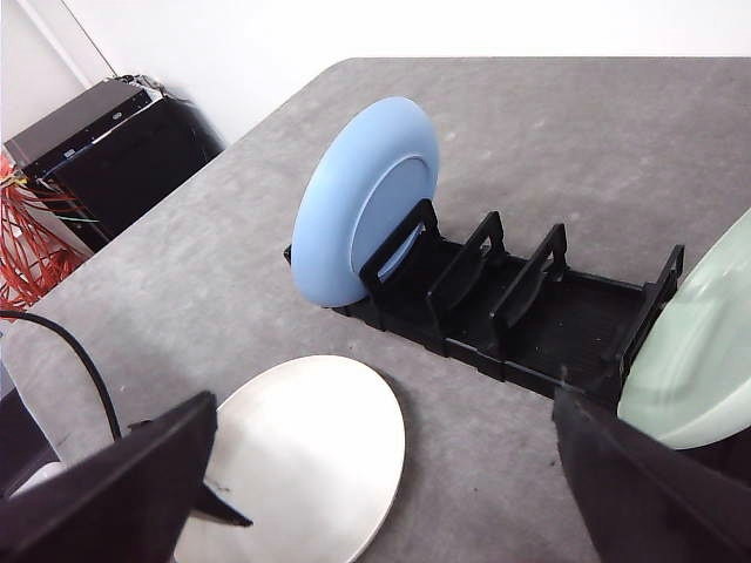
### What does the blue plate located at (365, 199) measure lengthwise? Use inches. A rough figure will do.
Around 7 inches, longest side.

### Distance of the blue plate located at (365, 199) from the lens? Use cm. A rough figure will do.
42 centimetres or so.

